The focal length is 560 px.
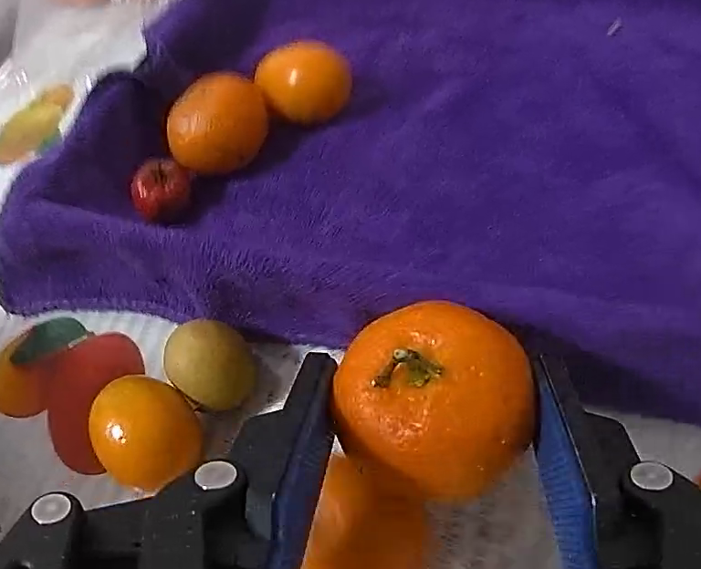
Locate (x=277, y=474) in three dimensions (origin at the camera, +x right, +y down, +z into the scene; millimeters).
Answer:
(-12, 29, 82)

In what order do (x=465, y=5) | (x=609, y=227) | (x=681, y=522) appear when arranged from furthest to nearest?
(x=465, y=5) → (x=609, y=227) → (x=681, y=522)

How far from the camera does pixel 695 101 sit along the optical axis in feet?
0.606

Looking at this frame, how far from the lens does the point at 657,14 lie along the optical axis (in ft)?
0.699

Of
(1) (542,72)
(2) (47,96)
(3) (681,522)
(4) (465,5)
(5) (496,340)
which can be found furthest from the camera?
(2) (47,96)

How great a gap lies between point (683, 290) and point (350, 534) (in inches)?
4.64

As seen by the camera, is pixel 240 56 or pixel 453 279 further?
pixel 240 56

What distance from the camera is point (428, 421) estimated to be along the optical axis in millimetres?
96

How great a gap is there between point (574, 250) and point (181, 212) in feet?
0.456

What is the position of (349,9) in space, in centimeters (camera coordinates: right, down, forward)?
(-0.4, -13.9, 26.3)

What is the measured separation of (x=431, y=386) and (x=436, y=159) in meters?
0.117

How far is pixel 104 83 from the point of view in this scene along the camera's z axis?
0.217 meters

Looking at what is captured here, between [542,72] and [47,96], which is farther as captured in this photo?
[47,96]

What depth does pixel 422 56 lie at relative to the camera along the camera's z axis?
0.231 m

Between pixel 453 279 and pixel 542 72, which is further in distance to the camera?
pixel 542 72

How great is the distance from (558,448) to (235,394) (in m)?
0.097

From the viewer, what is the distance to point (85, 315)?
20.1 cm

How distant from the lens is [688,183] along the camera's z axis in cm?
16.6

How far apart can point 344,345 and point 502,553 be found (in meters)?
0.074

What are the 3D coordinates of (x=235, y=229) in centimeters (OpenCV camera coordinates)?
(-4.2, -1.9, 20.0)

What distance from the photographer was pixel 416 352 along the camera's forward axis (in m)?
0.102

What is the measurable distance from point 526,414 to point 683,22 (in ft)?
0.719

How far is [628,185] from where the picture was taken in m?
0.172
